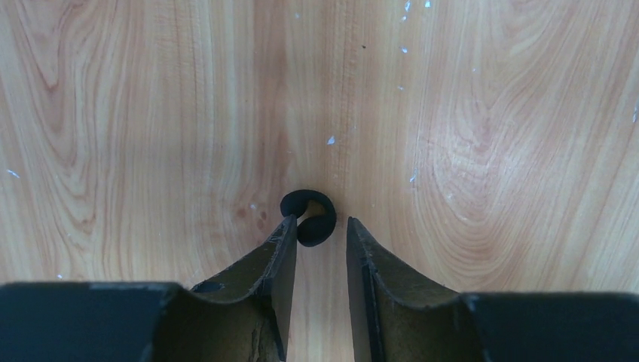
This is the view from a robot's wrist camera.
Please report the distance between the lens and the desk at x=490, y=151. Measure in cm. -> ~13.8 cm
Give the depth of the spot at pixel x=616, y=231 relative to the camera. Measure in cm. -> ~14.1 cm
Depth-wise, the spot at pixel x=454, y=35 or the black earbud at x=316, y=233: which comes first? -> the spot at pixel x=454, y=35
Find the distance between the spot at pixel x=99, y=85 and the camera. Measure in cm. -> ~15.3 cm
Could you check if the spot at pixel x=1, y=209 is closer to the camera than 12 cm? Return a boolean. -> false
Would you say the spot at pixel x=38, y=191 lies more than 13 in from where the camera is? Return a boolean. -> false
